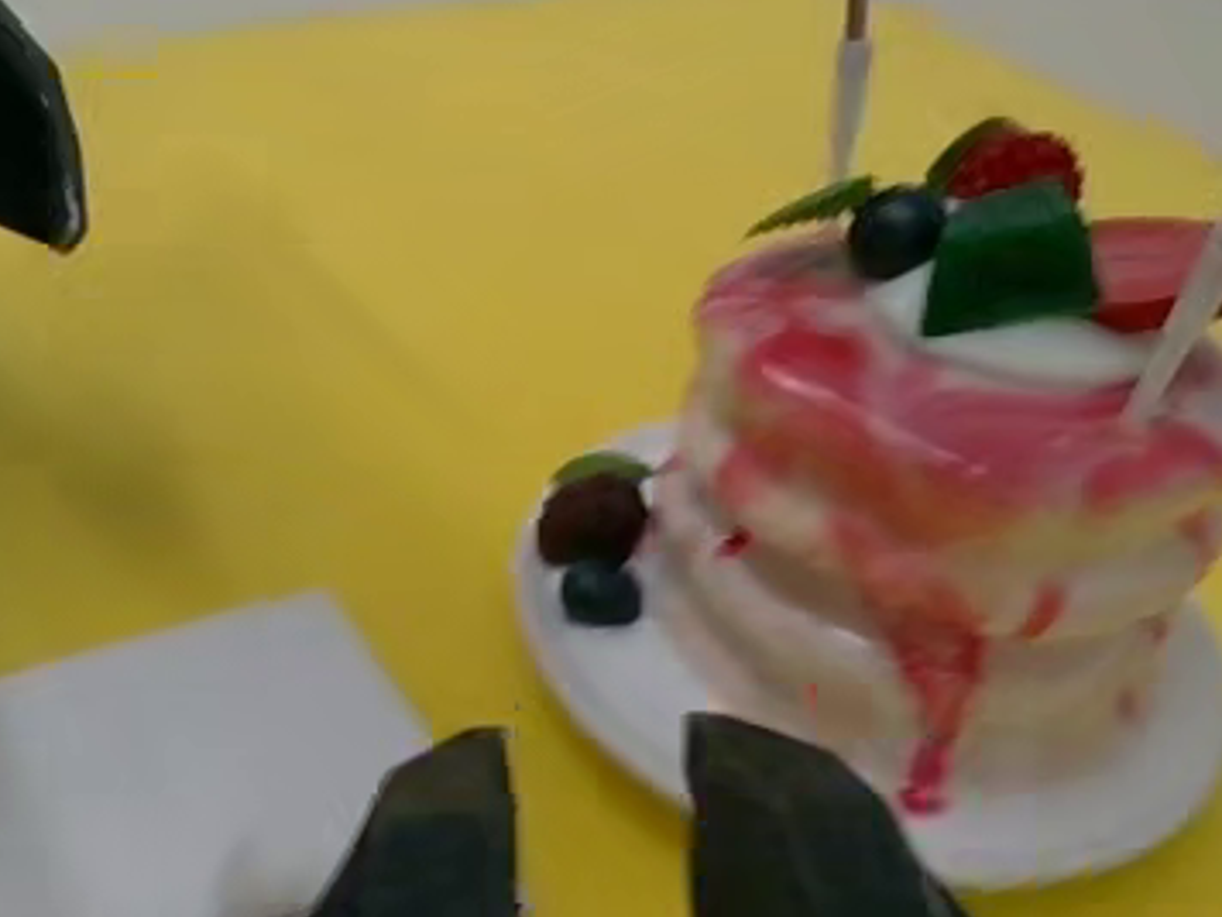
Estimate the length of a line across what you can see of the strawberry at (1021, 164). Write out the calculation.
Physical size ≈ 1.8 cm
Endpoints: (955, 164), (1079, 164)
Size in the image = 1079 - 955 = 124 px
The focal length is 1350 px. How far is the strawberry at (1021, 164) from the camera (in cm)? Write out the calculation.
Depth = focal length · physical size / size in the image = 1350 · 1.8 / 124 = 19.6 cm
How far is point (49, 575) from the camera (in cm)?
24.8
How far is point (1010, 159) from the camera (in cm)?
19.8
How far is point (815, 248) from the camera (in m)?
0.205
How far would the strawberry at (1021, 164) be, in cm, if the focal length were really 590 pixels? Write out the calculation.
Depth = focal length · physical size / size in the image = 590 · 1.8 / 124 = 8.6 cm
